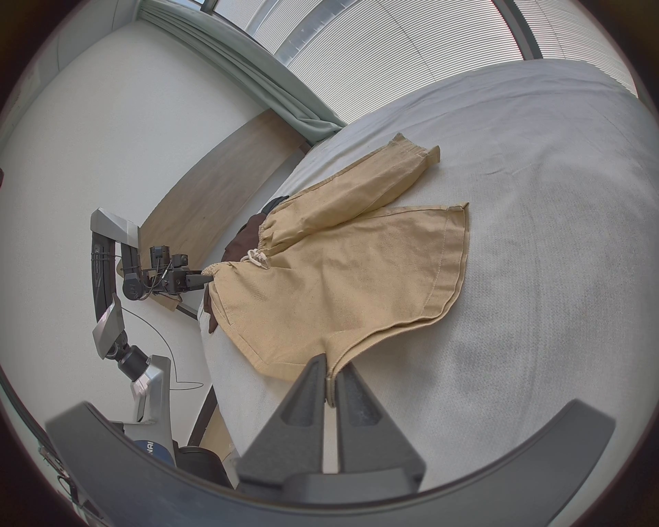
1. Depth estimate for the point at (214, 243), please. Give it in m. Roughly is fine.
0.89 metres from the camera.
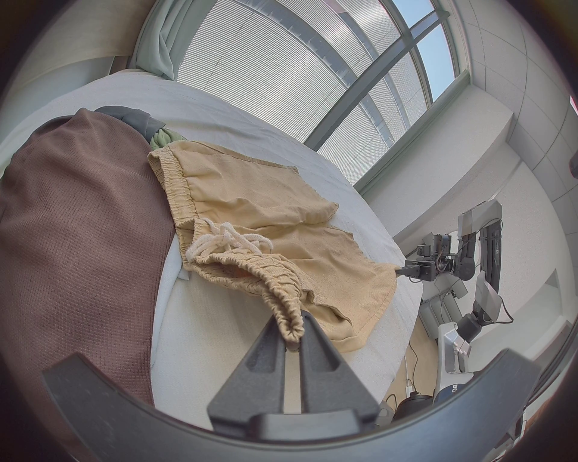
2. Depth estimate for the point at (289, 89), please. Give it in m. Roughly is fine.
0.95 metres from the camera.
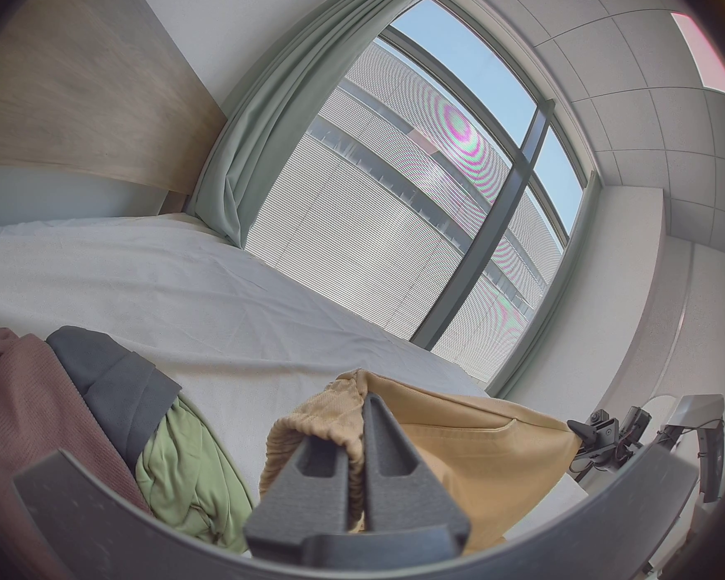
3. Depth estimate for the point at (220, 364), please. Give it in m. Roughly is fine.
0.27 metres from the camera.
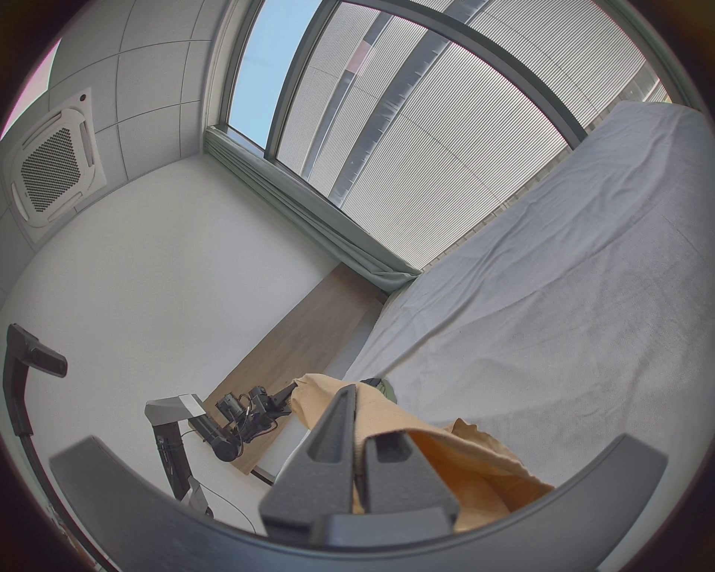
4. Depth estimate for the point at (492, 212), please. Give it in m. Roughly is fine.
0.93 metres from the camera.
